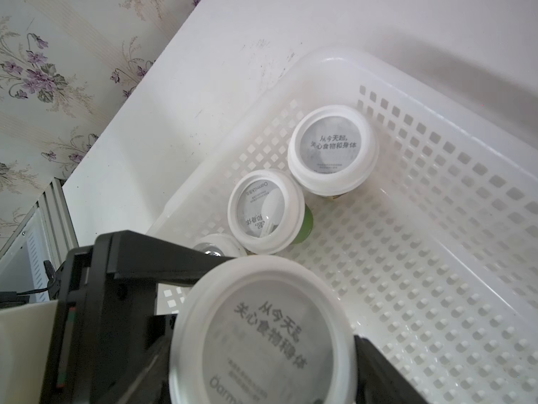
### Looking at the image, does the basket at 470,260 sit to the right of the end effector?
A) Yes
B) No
A

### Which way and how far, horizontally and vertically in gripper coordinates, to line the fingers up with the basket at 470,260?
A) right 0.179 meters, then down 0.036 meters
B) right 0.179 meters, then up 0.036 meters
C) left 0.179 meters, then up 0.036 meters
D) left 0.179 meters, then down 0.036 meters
A

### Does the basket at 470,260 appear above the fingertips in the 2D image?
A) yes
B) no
A

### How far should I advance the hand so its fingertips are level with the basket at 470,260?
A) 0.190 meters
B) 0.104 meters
B

